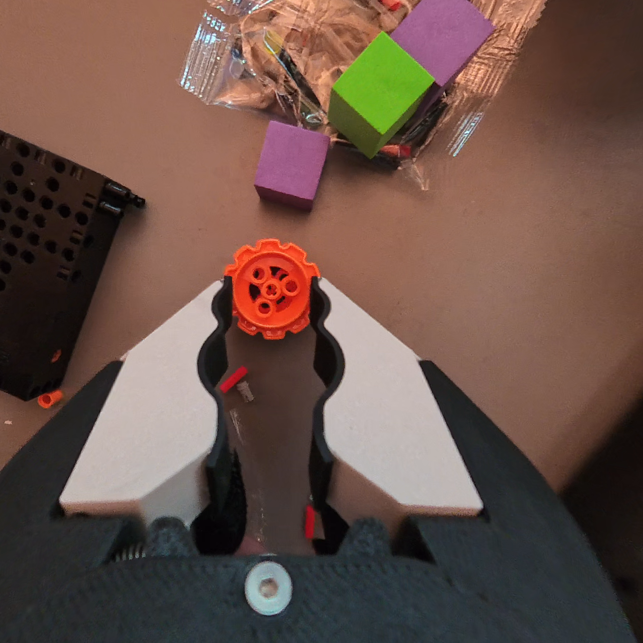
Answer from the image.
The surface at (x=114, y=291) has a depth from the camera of 17.4 cm.
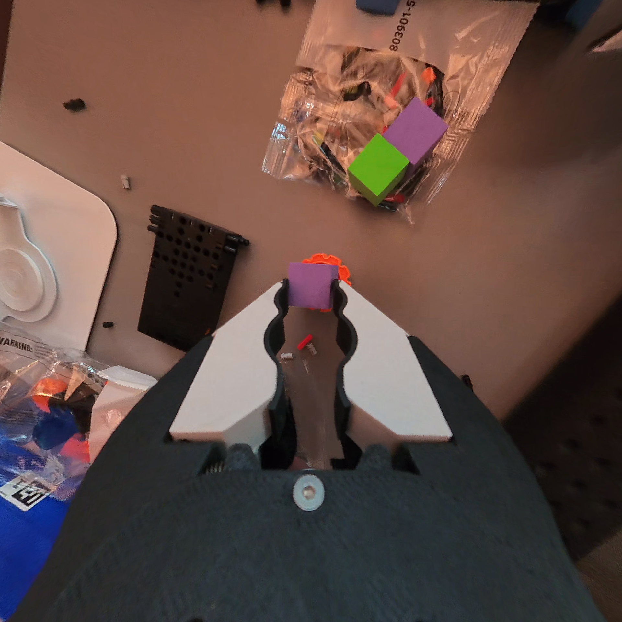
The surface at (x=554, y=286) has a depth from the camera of 17.4 cm.
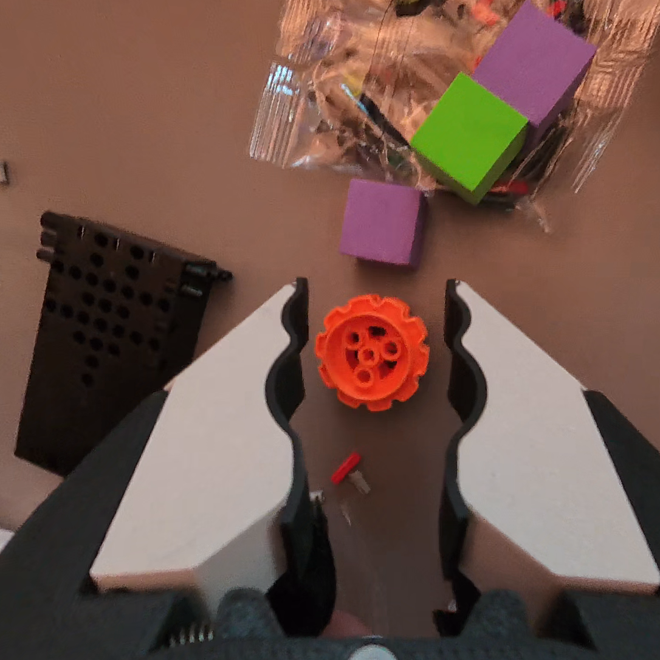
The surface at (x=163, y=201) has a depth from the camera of 21.7 cm.
